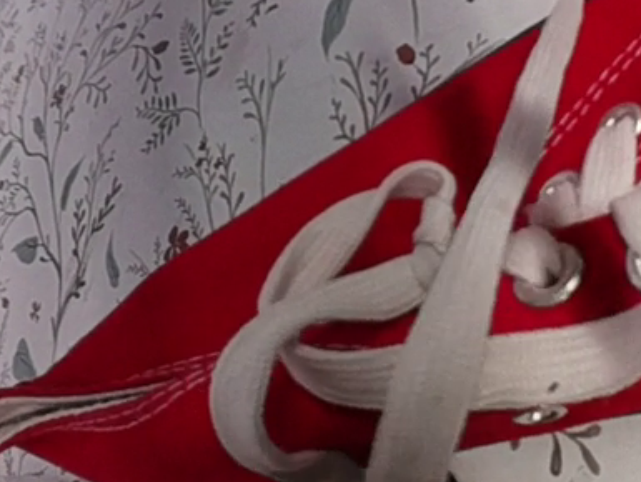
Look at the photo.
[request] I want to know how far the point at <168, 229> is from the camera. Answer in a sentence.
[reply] The depth is 8 inches.
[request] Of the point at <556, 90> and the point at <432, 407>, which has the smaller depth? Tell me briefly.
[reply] The point at <432, 407>, by the look of it.
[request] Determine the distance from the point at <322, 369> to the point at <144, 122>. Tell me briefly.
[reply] Looks like 7 inches.
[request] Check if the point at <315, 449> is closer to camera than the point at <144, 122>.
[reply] yes
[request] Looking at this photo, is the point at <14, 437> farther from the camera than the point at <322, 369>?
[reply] yes
